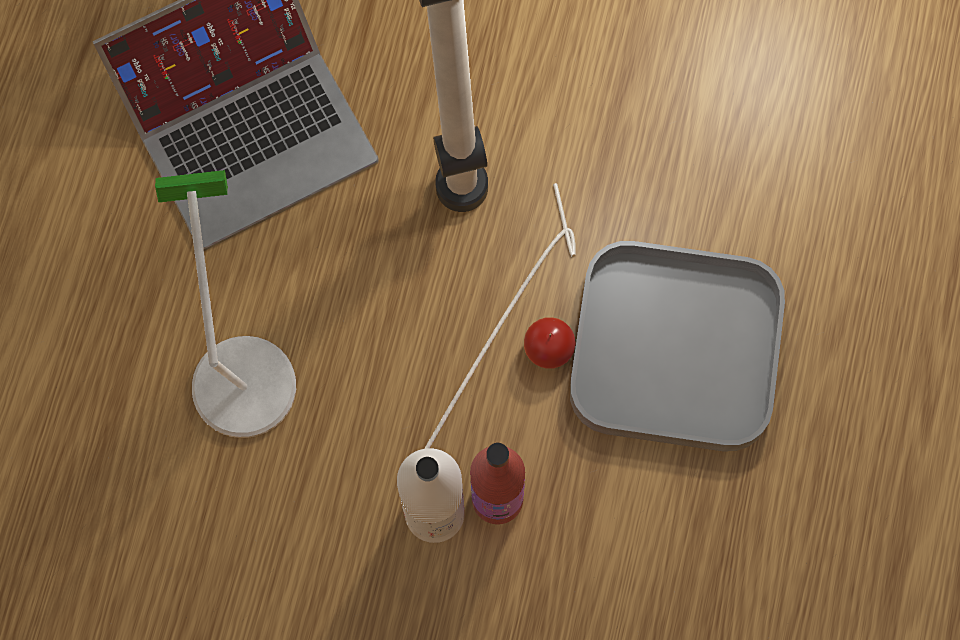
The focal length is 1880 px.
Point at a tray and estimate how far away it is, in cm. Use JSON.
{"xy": [677, 346], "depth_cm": 282.4}
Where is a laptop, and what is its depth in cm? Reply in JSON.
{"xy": [236, 106], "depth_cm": 293.4}
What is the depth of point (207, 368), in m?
2.805
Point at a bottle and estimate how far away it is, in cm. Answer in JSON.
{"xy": [497, 484], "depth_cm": 254.6}
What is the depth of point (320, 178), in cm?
289.8
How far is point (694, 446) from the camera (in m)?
2.778
